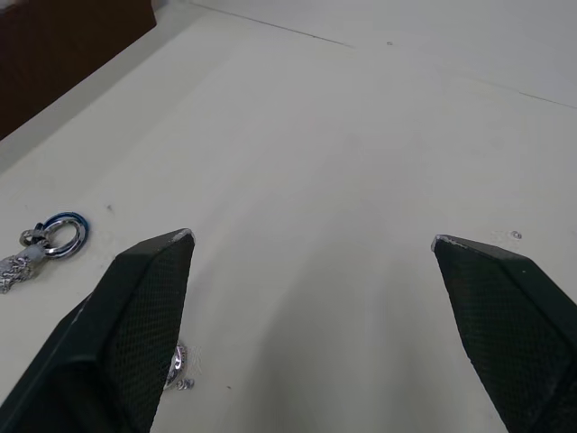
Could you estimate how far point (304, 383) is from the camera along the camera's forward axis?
12.2cm

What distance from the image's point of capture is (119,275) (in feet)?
0.220

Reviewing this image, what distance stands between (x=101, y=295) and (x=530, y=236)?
6.65 inches

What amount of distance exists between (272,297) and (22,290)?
0.104 m

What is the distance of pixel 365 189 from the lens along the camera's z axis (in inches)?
6.73

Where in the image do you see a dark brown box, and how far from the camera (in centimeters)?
(63, 35), 20.2 centimeters

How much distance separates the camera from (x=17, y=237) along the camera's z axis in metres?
0.159

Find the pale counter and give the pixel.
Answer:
(360, 135)

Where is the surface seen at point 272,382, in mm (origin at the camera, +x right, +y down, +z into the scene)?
(-6, 59, 123)

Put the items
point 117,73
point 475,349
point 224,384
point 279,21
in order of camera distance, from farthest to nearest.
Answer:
1. point 279,21
2. point 117,73
3. point 224,384
4. point 475,349

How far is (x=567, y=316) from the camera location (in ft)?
0.200

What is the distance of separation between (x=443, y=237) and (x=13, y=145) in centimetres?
22.3

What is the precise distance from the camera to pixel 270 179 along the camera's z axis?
0.576 feet

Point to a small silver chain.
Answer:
(45,238)

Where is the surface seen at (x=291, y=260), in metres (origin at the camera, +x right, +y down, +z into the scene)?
(0.001, 0.020, 0.150)

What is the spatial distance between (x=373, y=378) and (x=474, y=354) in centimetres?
4.5

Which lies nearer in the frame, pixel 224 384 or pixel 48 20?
pixel 224 384

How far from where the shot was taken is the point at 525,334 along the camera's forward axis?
0.066 m

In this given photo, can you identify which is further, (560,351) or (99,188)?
(99,188)

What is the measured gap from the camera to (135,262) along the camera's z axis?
71 millimetres
